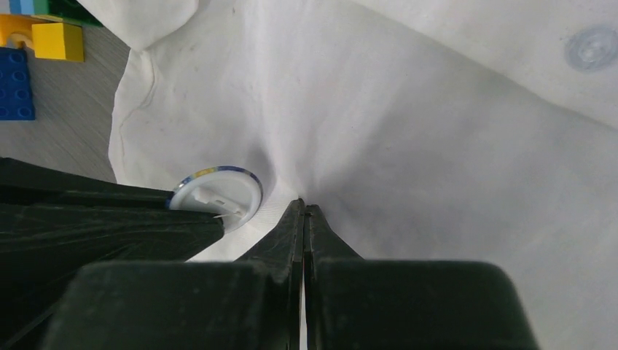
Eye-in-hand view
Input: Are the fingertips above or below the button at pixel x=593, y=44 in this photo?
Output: below
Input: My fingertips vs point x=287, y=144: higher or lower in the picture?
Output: lower
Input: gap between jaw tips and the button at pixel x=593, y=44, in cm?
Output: 11.6
